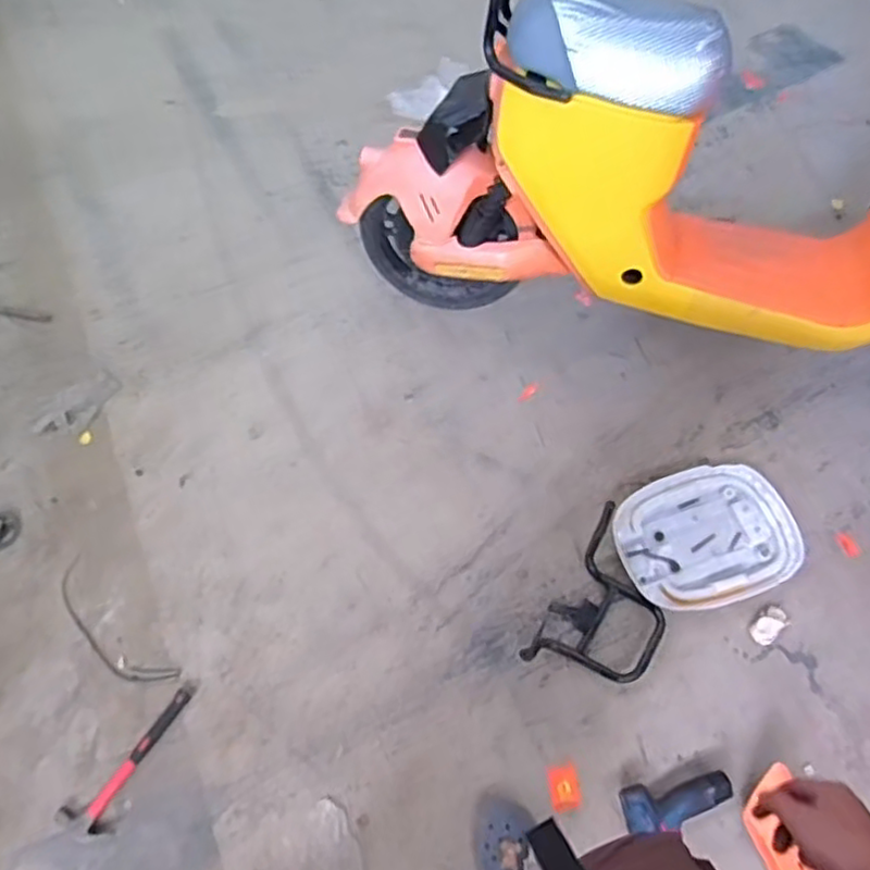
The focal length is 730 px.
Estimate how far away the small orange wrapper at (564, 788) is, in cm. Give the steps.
Opposite edges: (559, 765), (570, 811)
Physical size ≈ 8.3 cm
Apparent size = √((570 − 559)² + (811 − 765)²) = 47 px
Depth = focal length × physical size / apparent size = 730 × 8.3 / 47 = 128.9 cm
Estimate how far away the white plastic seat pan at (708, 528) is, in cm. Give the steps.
Opposite edges: (622, 566), (790, 510)
Physical size ≈ 35.7 cm
Apparent size = √((790 − 622)² + (566 − 510)²) = 177 px
Depth = focal length × physical size / apparent size = 730 × 35.7 / 177 = 147.2 cm
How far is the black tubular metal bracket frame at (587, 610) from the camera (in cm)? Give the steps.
Opposite edges: (613, 501), (522, 660)
Physical size ≈ 33.9 cm
Apparent size = √((613 − 522)² + (660 − 501)²) = 183 px
Depth = focal length × physical size / apparent size = 730 × 33.9 / 183 = 135.2 cm
